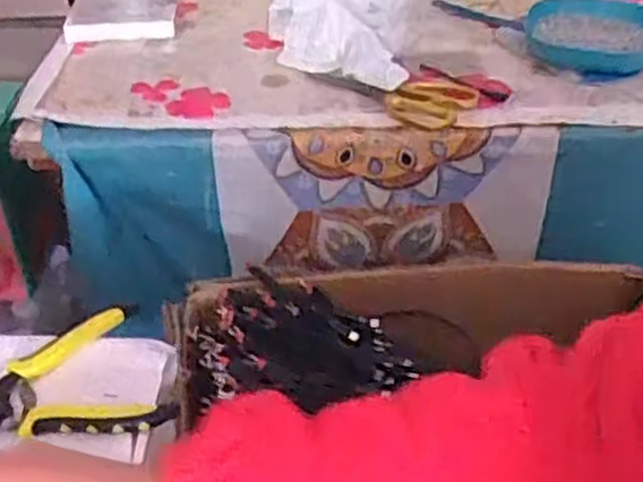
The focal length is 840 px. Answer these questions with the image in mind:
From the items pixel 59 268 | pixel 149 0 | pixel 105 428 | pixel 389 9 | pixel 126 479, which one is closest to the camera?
pixel 126 479

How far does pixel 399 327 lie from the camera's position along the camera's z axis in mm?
823

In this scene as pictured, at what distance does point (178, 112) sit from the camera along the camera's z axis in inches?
32.62

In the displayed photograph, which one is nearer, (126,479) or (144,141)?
(126,479)

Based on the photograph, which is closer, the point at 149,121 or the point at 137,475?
the point at 137,475

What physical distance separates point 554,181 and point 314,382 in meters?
0.337

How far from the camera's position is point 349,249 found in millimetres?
870

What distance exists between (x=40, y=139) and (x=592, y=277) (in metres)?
0.537

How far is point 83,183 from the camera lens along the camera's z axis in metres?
0.822

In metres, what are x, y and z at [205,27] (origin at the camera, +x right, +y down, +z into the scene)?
(-0.137, -0.251, 0.981)

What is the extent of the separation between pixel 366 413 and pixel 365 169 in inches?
17.17

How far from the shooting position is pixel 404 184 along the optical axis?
2.704ft

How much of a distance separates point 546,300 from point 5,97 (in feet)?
2.167

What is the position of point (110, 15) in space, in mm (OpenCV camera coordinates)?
(-242, -258, 944)

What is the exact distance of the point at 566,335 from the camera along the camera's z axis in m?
0.826

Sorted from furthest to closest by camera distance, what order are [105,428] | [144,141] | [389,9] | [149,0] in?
[149,0]
[389,9]
[144,141]
[105,428]

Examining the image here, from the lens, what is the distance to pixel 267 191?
81.8 cm

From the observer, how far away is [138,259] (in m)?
0.884

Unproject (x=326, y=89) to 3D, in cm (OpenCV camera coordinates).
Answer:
(0.4, -15.2, 85.0)

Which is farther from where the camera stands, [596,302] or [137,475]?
[596,302]

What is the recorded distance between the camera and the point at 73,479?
35.6 cm

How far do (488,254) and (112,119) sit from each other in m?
0.409

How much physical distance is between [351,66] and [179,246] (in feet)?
0.851
